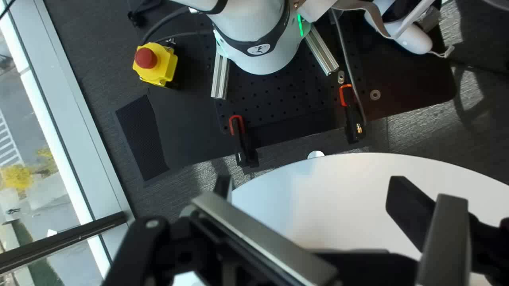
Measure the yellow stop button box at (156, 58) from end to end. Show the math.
True span ≈ 8.4 cm
Edge pixels: (151, 84), (160, 44)
Span in pixels = √((160 − 151)² + (84 − 44)²) = 41 px
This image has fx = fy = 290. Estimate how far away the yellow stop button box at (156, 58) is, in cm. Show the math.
Depth = focal length × true span / span in pixels = 290 × 8.4 / 41 = 59.4 cm
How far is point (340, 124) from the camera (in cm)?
58.0
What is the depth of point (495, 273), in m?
0.113
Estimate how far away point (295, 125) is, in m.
0.599
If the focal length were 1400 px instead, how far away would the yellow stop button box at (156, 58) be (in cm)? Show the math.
Depth = focal length × true span / span in pixels = 1400 × 8.4 / 41 = 286.8 cm
